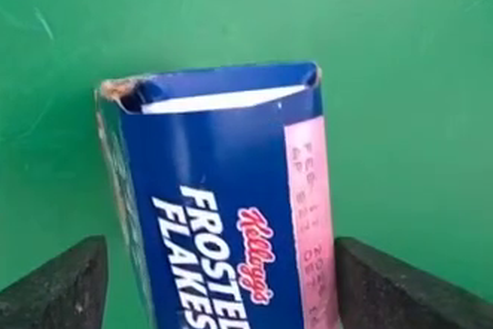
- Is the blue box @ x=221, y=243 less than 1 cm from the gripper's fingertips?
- no
